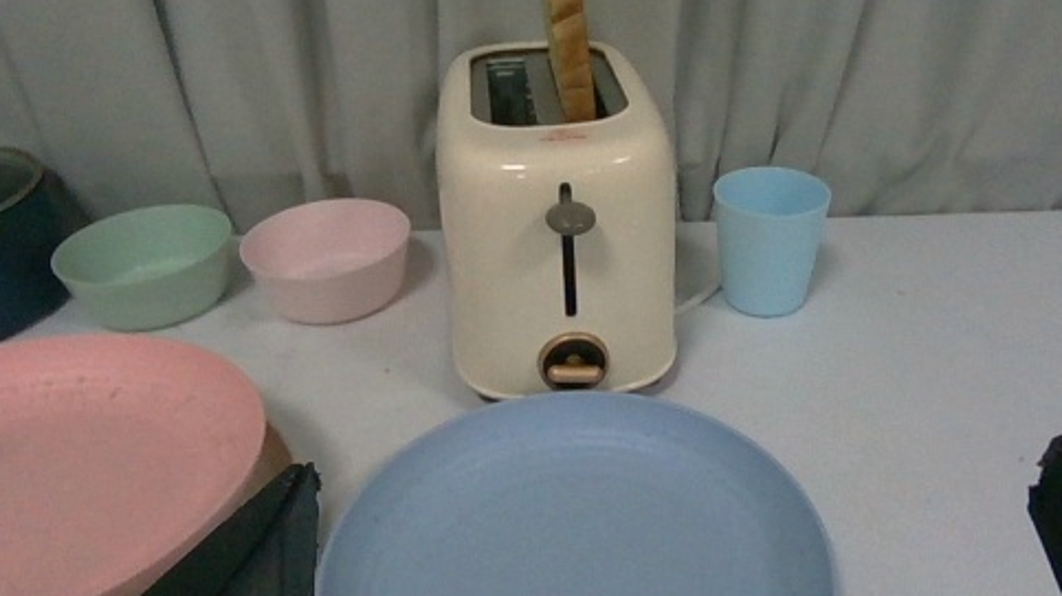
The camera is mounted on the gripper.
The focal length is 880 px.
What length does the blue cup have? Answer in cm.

10.9

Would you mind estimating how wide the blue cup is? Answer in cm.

6.9

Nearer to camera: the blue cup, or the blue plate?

blue plate

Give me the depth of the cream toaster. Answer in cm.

45.2

